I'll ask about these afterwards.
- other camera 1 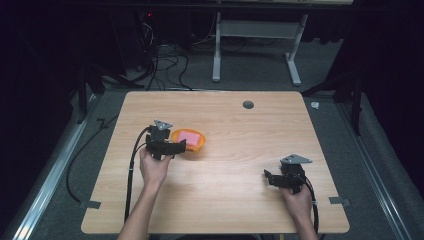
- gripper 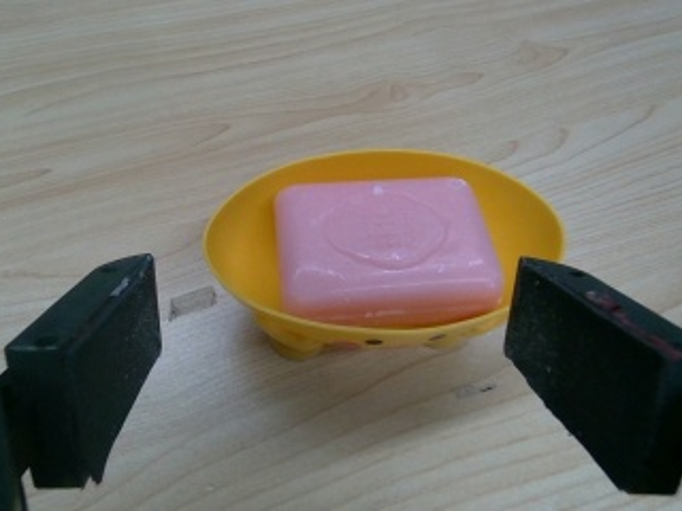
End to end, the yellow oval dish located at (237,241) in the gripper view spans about 12.5 centimeters.
